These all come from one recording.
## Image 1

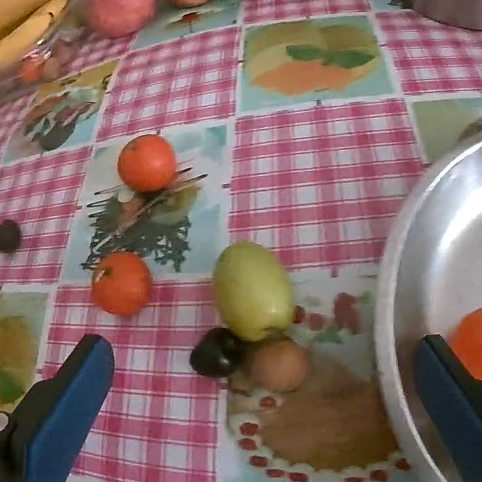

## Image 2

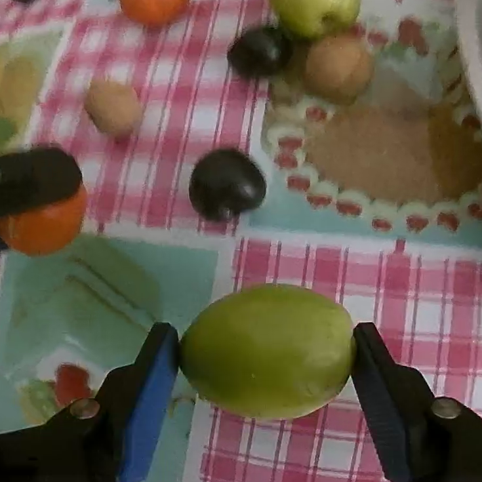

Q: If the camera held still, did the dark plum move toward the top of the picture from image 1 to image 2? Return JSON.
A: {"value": "yes"}
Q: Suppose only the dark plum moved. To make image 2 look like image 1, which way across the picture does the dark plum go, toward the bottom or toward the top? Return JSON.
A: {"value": "toward the bottom"}
